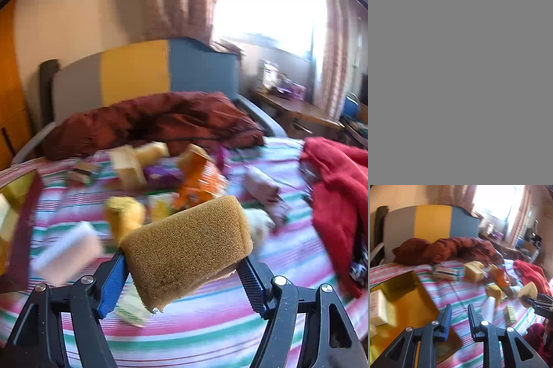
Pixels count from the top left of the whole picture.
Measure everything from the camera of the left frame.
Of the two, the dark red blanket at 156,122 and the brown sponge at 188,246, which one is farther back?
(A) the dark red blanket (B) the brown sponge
A
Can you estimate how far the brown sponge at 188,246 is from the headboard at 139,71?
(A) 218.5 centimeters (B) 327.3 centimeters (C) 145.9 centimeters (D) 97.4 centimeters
D
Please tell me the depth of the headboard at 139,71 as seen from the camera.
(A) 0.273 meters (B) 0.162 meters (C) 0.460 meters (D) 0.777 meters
D
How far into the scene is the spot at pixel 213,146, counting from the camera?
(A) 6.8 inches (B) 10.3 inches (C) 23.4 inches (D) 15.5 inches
D
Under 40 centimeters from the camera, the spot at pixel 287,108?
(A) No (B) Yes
A
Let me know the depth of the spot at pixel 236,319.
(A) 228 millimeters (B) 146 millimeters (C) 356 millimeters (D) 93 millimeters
B
